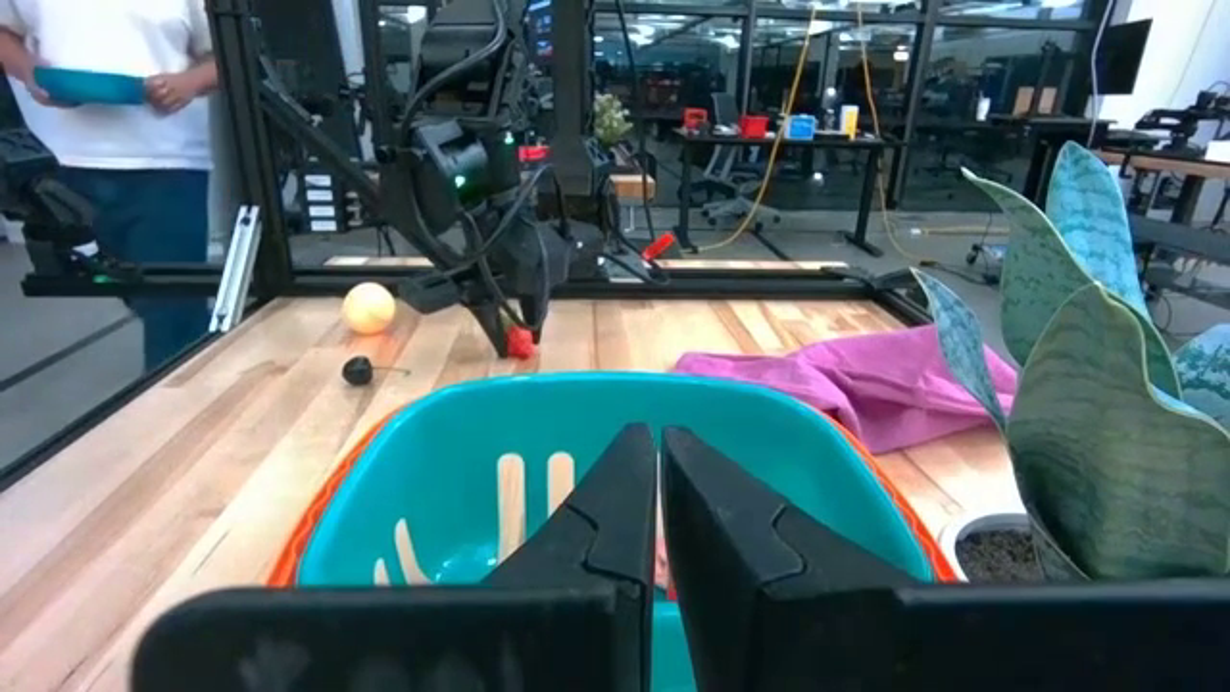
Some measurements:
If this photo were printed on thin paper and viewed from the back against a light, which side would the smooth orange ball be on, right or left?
right
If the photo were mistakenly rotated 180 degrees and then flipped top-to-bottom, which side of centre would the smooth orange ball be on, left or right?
right
